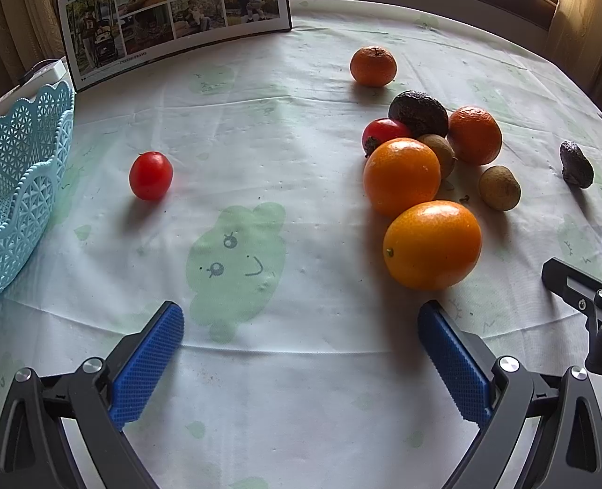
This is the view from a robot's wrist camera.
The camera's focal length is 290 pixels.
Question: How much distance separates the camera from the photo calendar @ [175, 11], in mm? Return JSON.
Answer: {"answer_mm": 230}

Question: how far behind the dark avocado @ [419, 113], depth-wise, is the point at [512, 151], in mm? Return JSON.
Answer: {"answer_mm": 29}

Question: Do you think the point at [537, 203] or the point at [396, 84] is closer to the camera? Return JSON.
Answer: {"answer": "point at [537, 203]"}

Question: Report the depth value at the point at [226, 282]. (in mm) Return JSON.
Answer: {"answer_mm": 122}

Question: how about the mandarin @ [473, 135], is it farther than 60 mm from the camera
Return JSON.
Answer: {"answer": true}

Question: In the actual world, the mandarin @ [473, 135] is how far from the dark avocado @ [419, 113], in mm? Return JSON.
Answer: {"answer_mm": 37}

